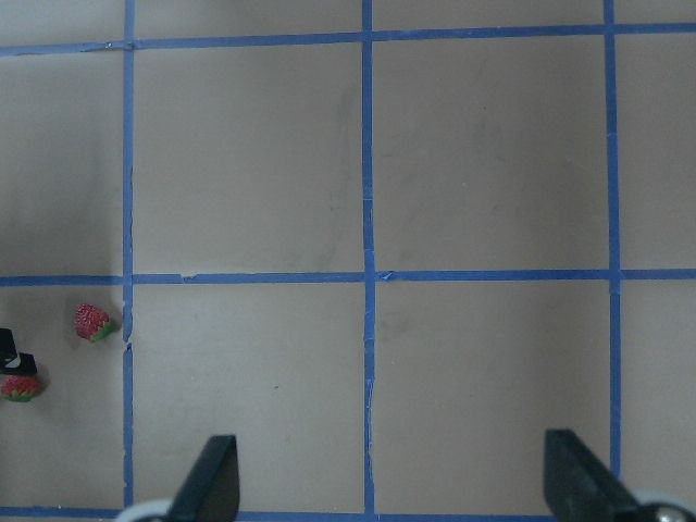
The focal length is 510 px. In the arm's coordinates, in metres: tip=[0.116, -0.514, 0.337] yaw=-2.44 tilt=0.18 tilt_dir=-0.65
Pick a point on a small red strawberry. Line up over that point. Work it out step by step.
Small red strawberry: at (92, 323)
Going straight down, the gripper lands at: (380, 344)
Offset right in the image ≈ -0.275 m
Offset up in the image ≈ 0.027 m
Image right, in the arm's axes = (cos(yaw), sin(yaw)) = (cos(-2.44), sin(-2.44)) = (-0.764, -0.645)
Image up, in the arm's axes = (-sin(yaw), cos(yaw)) = (0.645, -0.764)
Move = offset right * image right + offset up * image up = -0.275 * (-0.764, -0.645) + 0.027 * (0.645, -0.764) = (0.228, 0.157) m
Goal = tip + move = (0.116, -0.514) + (0.228, 0.157) = (0.344, -0.357) m
Length of the move = sqrt(0.228^2 + 0.157^2) = 0.277 m
Lined up already (within 0.02 m)? 0.277 >= 0.02, so no
